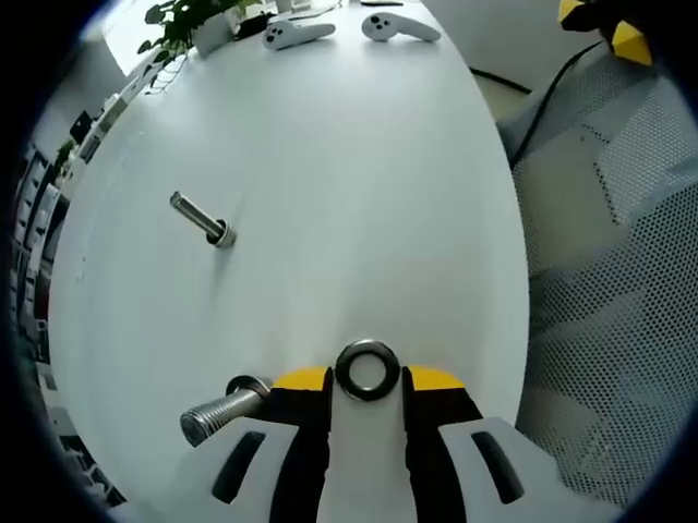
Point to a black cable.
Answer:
[545,97]

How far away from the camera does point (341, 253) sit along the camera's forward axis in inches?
5.74

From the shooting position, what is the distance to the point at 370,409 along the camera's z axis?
0.120 metres

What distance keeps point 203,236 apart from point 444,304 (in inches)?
7.37

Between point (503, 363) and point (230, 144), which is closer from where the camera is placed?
point (503, 363)

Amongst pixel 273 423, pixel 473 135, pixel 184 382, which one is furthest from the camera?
pixel 473 135

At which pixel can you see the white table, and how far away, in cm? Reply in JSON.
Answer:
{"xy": [360, 174], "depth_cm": 16.2}

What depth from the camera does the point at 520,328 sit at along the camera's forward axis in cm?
12.9

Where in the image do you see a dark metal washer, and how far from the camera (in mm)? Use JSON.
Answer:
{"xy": [341, 373], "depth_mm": 121}

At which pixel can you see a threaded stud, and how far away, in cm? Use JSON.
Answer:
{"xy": [221, 410], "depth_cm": 7.8}

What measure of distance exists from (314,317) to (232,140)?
19.7 cm

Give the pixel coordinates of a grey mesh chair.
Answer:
[611, 271]

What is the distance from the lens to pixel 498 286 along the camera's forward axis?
0.138m

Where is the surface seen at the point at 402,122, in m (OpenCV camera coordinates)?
(0.035, -0.130, 0.178)

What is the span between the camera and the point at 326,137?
0.174 metres

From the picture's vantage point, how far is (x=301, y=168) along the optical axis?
166 mm

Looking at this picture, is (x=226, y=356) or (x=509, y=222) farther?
(x=509, y=222)

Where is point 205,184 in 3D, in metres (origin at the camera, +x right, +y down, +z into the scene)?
(-0.148, -0.075, 0.168)

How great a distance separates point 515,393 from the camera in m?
0.117

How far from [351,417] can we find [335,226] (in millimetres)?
124

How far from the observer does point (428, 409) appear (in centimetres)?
6.5

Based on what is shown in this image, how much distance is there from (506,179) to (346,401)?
0.207m

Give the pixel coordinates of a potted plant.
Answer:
[185,20]
